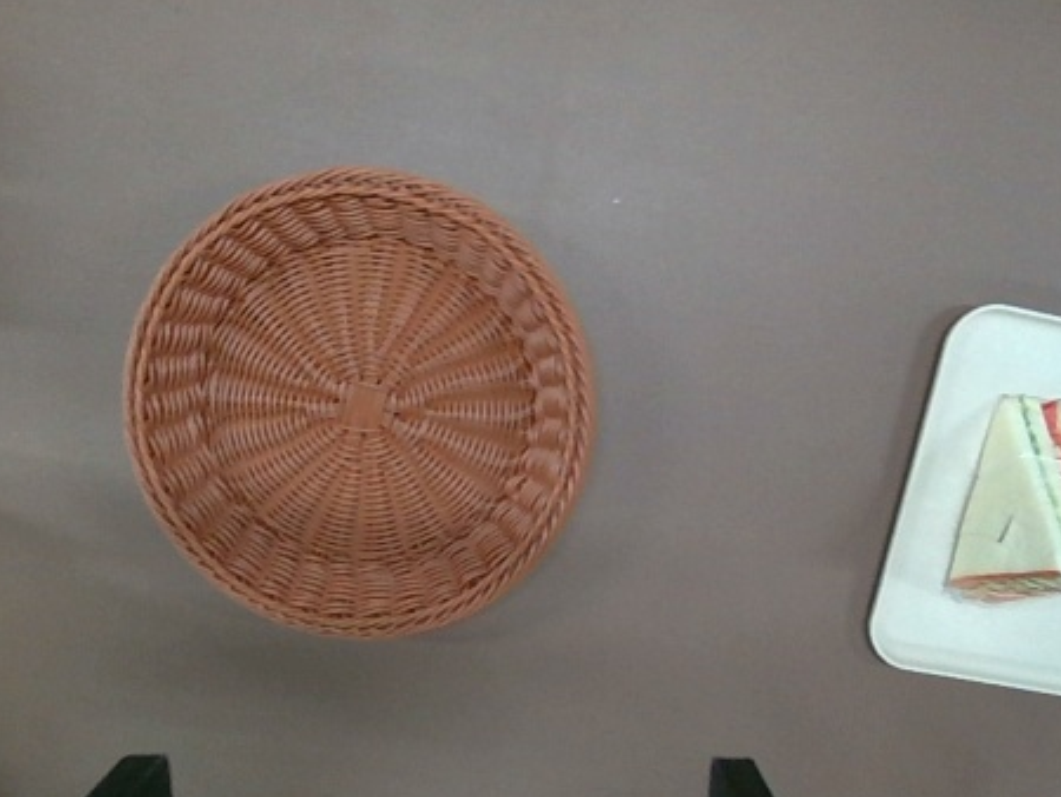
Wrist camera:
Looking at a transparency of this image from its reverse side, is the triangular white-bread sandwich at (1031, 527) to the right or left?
left
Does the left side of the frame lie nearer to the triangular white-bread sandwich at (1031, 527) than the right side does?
no
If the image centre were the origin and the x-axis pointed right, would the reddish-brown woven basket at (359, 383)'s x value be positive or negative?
negative
